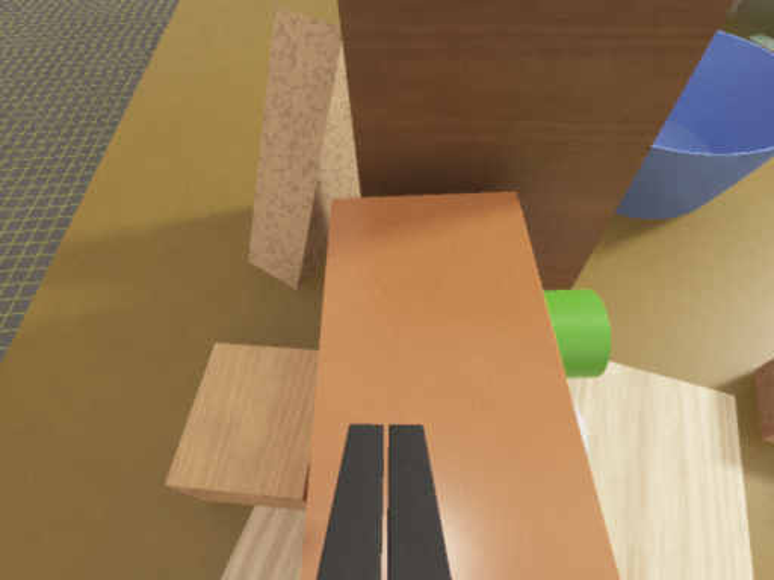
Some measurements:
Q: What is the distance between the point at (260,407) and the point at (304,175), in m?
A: 0.133 meters.
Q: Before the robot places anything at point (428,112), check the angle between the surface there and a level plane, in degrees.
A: 90 degrees.
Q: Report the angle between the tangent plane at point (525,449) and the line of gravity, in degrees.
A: 90 degrees.
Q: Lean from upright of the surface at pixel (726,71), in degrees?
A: 13 degrees.
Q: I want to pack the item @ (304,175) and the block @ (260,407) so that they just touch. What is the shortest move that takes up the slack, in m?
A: 0.062 meters.
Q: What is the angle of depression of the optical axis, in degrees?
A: 56 degrees.
